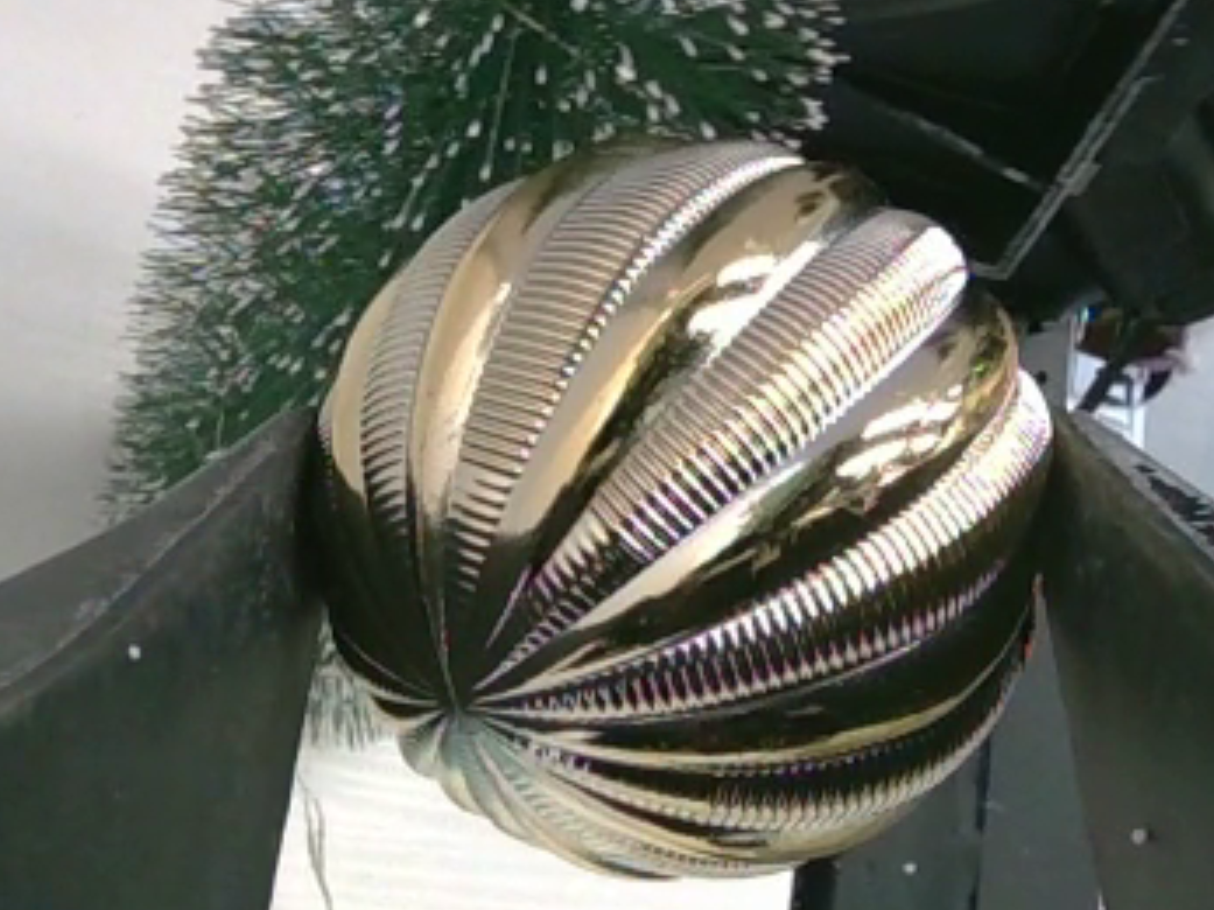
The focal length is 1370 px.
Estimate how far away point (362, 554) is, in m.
0.124
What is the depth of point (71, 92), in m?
0.455
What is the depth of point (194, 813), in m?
0.101
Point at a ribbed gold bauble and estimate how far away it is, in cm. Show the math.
Pixel: (680, 495)
Endpoints: (683, 148), (683, 876)
Span in pixels = 876 − 148 = 728 px
Real span ≈ 6.7 cm
Depth = focal length × real span / span in pixels = 1370 × 6.7 / 728 = 12.6 cm
